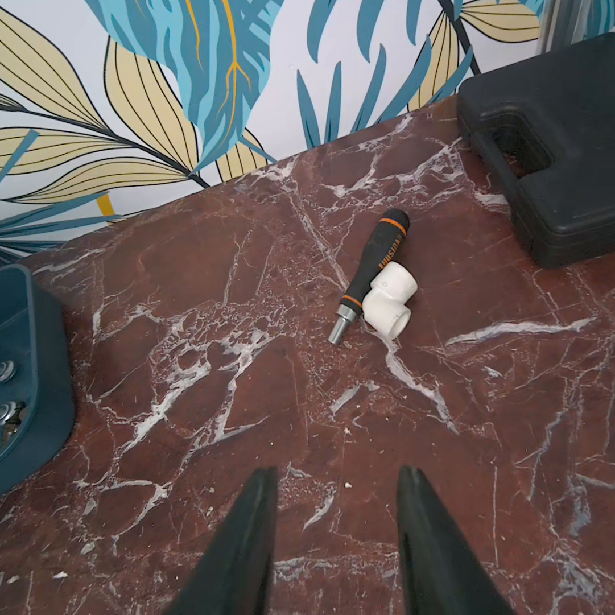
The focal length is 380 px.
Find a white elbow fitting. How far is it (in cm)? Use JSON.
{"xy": [389, 300], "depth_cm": 36.4}
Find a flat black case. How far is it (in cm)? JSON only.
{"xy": [611, 149], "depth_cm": 35.1}
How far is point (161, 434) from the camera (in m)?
0.385
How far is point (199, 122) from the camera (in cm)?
52.3
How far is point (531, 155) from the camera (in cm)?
40.4
